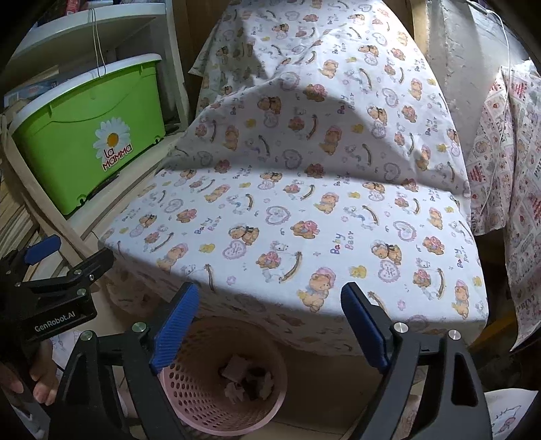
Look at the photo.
Depth-wise, which is further back, point <325, 304> or point <314, 63>? Point <314, 63>.
Please report the distance between the lens and the pink perforated basket located at <216, 389>. 16.4 in.
Checking: how far is point <430, 141> from my camera right now? 9.8 in.
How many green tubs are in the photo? There is one green tub.
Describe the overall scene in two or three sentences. A surface draped in white cloth printed with teddy bears fills the middle of the view, with black gripper parts reaching in from the bottom and left. A green tub with a daisy on it sits on a shelf at the upper left, and a round pink basket holding a few crumpled pale items is on the floor below. More patterned fabric hangs at the right.
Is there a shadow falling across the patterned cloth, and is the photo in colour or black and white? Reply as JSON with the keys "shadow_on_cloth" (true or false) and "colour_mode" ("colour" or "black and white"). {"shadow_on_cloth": true, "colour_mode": "colour"}
